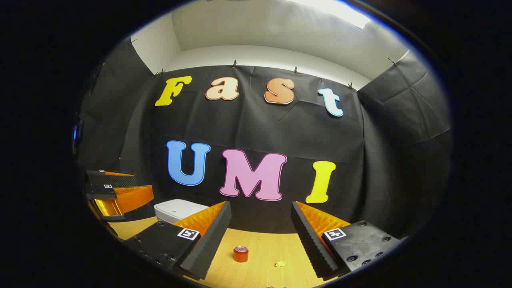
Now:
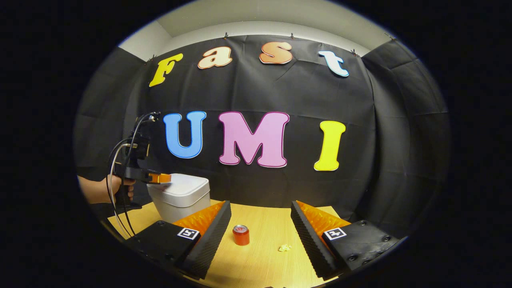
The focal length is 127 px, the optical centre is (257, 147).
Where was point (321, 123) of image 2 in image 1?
[314, 163]
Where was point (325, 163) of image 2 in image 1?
[316, 196]
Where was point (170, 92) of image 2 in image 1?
[176, 117]
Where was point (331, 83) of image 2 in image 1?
[326, 123]
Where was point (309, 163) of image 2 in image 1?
[301, 197]
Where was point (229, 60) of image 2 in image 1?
[236, 94]
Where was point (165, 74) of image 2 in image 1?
[173, 96]
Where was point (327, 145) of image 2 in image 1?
[318, 182]
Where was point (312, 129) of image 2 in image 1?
[306, 168]
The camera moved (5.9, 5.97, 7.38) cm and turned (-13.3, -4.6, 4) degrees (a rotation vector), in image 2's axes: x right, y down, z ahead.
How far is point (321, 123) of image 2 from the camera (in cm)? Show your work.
Same point in image 1: (314, 163)
Lens distortion: too large to triangulate
Depth by eye: about 58.9 cm
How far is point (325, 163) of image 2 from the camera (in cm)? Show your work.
Same point in image 1: (316, 196)
Lens distortion: too large to triangulate
Depth by eye: about 61.7 cm
